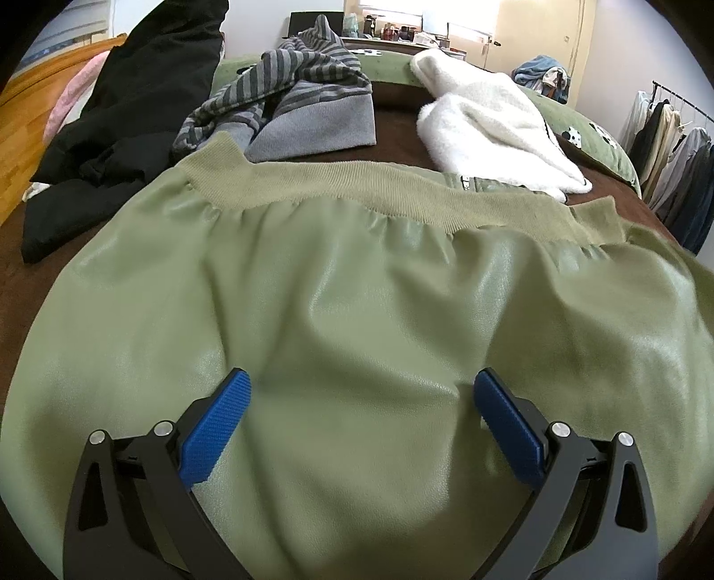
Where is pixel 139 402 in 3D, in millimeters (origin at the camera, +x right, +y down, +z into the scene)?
(-96, 47, 84)

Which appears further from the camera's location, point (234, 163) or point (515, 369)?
point (234, 163)

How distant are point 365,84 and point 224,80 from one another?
37.7 centimetres

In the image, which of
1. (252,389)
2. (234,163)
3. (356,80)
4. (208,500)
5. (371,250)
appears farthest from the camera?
(356,80)

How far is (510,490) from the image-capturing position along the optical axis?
0.258ft

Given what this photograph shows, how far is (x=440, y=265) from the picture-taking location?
5.53 inches

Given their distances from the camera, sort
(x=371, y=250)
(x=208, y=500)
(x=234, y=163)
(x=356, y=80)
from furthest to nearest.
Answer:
(x=356, y=80), (x=234, y=163), (x=371, y=250), (x=208, y=500)

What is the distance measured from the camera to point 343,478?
0.274ft

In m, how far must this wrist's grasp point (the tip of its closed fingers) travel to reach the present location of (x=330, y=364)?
0.027

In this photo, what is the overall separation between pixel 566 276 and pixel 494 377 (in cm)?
10.1

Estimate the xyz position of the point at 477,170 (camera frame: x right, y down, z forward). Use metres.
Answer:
(0.134, -0.141, 0.266)

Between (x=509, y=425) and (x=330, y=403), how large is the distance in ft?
0.224

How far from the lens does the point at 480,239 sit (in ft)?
0.486

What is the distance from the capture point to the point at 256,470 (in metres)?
0.086

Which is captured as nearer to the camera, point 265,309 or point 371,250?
point 265,309

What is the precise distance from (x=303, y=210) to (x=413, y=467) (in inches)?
5.44

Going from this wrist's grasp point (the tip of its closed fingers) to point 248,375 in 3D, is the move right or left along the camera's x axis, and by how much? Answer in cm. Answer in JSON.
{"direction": "left", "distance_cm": 4.6}

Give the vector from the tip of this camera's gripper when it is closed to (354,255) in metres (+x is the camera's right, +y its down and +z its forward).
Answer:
(-0.002, -0.055, 0.006)

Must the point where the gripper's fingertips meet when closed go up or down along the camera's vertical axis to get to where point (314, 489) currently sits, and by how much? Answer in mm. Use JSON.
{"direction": "down", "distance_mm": 36}

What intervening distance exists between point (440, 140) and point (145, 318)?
1.123 feet

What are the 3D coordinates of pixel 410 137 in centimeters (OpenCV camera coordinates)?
(7.9, -24.3, 36.7)

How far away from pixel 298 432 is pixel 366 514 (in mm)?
42

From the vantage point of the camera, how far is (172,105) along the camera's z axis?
0.945 ft

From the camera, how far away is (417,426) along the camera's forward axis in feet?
0.320

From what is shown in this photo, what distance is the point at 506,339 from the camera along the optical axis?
12.3 cm

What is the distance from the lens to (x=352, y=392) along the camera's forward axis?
0.104 m
